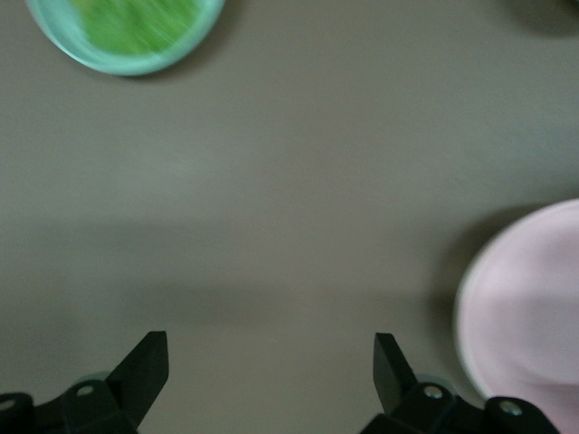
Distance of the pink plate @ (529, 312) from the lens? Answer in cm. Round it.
The depth is 30 centimeters.
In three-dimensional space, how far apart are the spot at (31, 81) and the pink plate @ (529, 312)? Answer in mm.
It comes to 522 millimeters.
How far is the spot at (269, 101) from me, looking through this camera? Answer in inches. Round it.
13 inches.
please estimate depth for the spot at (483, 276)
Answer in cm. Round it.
Around 29 centimeters.
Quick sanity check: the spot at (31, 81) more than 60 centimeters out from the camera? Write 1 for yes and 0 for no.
0
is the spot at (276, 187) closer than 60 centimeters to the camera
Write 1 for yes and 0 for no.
1
